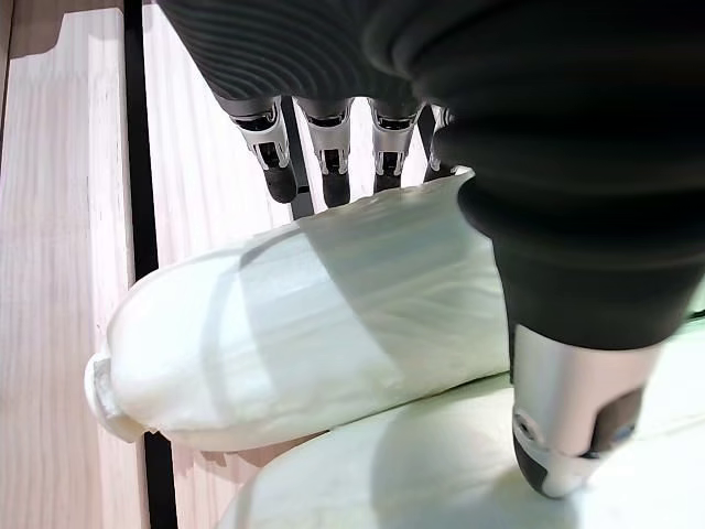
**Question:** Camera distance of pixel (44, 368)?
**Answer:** 152 millimetres, roughly.

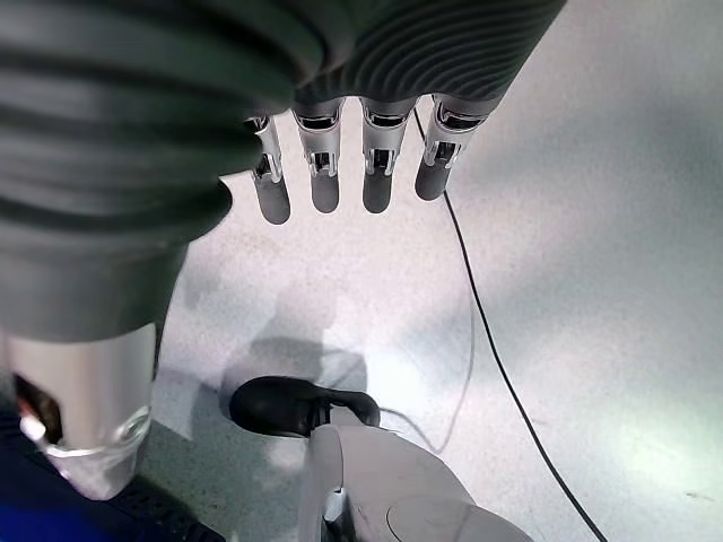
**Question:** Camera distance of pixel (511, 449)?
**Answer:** 497 millimetres, roughly.

